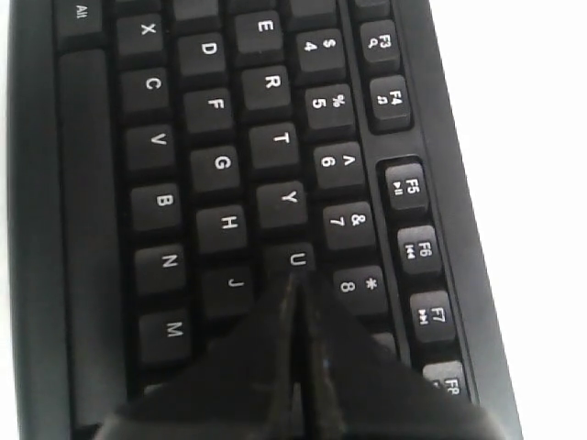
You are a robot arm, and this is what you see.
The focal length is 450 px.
Which is the far one, the spot at column 449, row 65 or the keyboard seen at column 91, row 230?

the spot at column 449, row 65

Which is the far one, the spot at column 432, row 417 or the spot at column 545, row 236?

the spot at column 545, row 236

Which is the far one, the spot at column 41, row 131 or the spot at column 429, row 375?

the spot at column 41, row 131

distance camera the spot at column 383, row 39

about 14.5 cm

Based on this photo, what's the distance between the spot at column 429, row 375 and the keyboard seen at column 91, row 230?

about 10.7 cm

